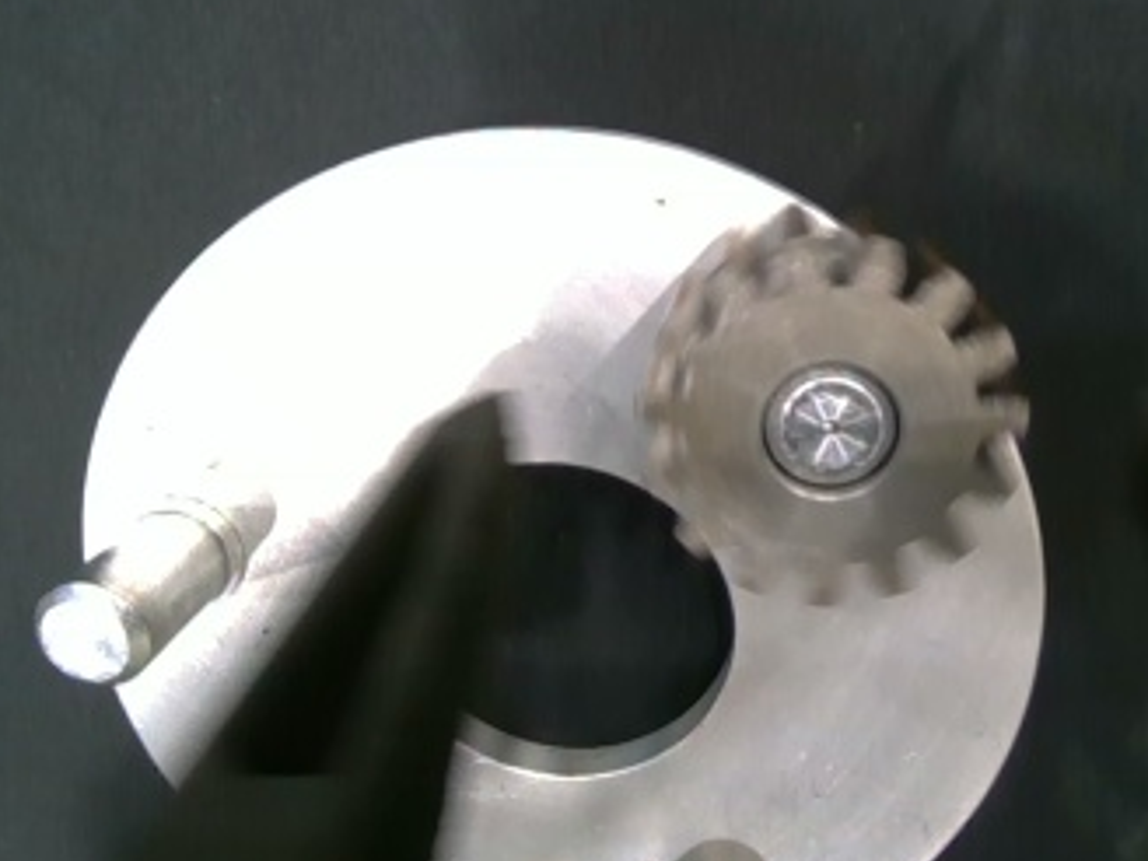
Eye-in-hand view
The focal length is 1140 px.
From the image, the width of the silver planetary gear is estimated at 38 millimetres.
